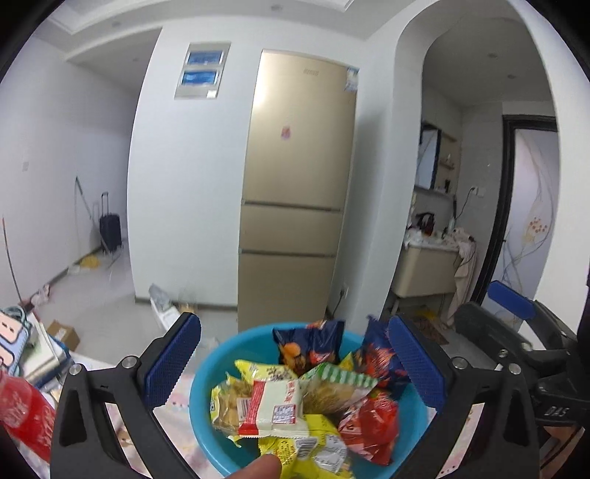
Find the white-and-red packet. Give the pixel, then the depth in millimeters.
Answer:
(274, 407), 205 millimeters

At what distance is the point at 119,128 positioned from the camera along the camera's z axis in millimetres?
2144

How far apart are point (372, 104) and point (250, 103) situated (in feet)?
2.79

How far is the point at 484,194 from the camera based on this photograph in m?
1.49

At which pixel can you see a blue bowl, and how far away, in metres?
[210, 371], 0.278 metres

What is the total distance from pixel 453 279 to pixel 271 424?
197.1 centimetres

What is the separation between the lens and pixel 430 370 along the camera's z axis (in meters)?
0.07

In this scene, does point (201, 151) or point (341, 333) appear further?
point (201, 151)

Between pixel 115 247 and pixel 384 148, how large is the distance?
3.26 metres

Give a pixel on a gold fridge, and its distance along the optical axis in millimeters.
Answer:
(298, 184), 1063 millimeters

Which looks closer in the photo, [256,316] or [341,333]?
[341,333]

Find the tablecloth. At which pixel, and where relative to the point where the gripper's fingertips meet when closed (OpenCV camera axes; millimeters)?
(173, 416), offset (-199, 240, 124)

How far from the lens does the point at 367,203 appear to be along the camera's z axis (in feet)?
4.57

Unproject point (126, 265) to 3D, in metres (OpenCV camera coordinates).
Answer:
(-2.022, 0.199, 2.171)

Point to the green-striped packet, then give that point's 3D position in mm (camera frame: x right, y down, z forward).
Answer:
(337,383), at (51, 160, 232)

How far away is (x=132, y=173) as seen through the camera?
1291 millimetres

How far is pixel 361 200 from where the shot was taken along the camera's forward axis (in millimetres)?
1472

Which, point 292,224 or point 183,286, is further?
point 183,286

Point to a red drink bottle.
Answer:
(22, 416)

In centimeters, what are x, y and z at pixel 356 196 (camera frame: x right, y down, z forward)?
(44.0, -37.3, 154.9)

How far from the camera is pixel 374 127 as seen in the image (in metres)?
1.28

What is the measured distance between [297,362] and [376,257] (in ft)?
3.82

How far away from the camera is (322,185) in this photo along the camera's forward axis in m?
1.08
